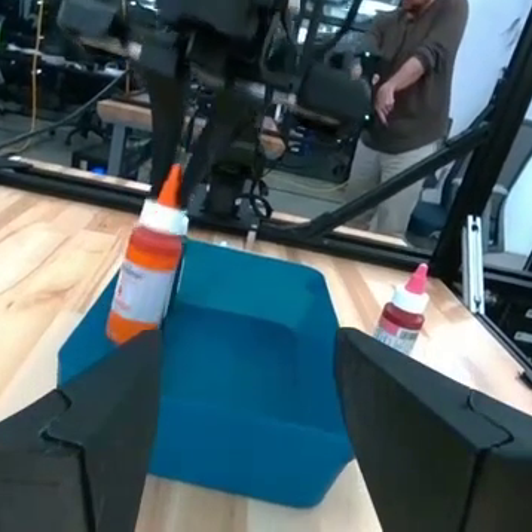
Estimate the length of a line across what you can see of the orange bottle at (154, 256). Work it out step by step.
Actual size ≈ 3.6 cm
Opposite edges: (125, 249), (180, 263)
Size in the image = √((180 - 125)² + (263 - 249)²) = 57 px
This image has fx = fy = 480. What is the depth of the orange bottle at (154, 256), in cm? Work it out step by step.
Distance from the camera = focal length × actual size / size in the image = 480 × 3.6 / 57 = 30.3 cm
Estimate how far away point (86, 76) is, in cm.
384.1
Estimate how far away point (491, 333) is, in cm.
61.0
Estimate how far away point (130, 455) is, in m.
0.08
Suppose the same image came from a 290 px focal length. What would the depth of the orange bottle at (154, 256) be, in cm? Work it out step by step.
Distance from the camera = focal length × actual size / size in the image = 290 × 3.6 / 57 = 18.3 cm
